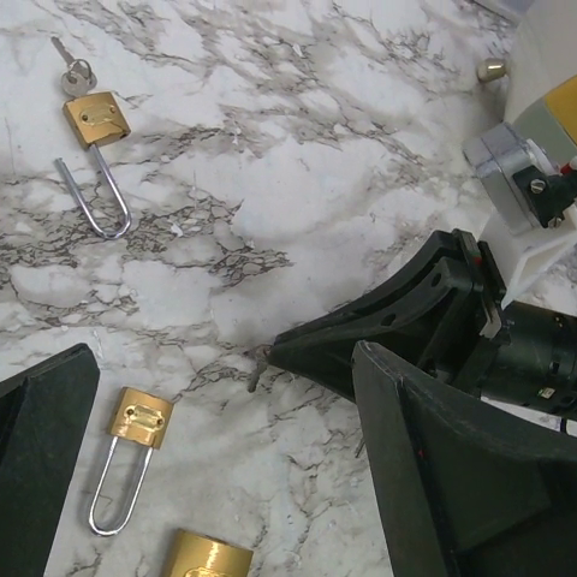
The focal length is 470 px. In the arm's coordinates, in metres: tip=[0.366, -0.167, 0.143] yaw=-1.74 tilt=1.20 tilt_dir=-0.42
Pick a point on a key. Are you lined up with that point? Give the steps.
Key: pixel (71, 75)
Where the gripper would land if lowered straight down: (102, 380)
Gap right in the image ≈ -0.034 m
Gap up in the image ≈ 0.172 m
Image right, in the arm's axes = (cos(yaw), sin(yaw)) = (cos(-1.74), sin(-1.74)) = (-0.168, -0.986)
Image up, in the arm's axes = (-sin(yaw), cos(yaw)) = (0.986, -0.168)
Move = gap right * image right + gap up * image up = -0.034 * (-0.168, -0.986) + 0.172 * (0.986, -0.168) = (0.175, 0.005) m
Target = tip + move = (0.366, -0.167) + (0.175, 0.005) = (0.541, -0.162) m
Distance to move = sqrt(0.175^2 + 0.005^2) = 0.175 m
Lined up (within 0.02 m)? 0.175 >= 0.02, so no
